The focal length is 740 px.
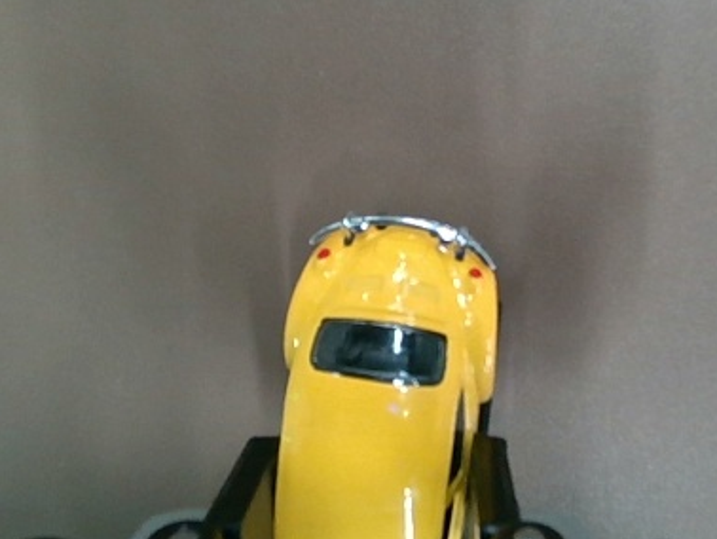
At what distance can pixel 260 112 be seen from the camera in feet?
0.559

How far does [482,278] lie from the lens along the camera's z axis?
0.154 metres

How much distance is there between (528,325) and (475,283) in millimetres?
24

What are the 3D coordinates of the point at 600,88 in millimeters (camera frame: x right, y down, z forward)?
(53, -40, 154)

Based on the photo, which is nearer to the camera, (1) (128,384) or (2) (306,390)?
(2) (306,390)

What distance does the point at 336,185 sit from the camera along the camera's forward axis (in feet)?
0.559

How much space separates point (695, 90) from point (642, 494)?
9.5cm

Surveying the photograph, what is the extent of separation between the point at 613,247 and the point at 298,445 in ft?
0.262

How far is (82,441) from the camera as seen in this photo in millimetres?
198

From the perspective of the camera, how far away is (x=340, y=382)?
0.480 feet

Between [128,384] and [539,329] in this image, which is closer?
[539,329]

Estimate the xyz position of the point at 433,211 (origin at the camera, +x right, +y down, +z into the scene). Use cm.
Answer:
(1.7, -1.3, 16.7)

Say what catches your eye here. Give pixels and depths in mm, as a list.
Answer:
- car (382, 479): 144 mm

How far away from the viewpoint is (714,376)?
162 mm

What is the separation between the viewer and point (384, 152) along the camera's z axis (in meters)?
0.166

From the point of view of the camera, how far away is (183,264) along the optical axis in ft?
0.598

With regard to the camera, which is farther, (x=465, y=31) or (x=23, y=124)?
(x=23, y=124)

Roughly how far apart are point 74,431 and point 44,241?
0.050 metres
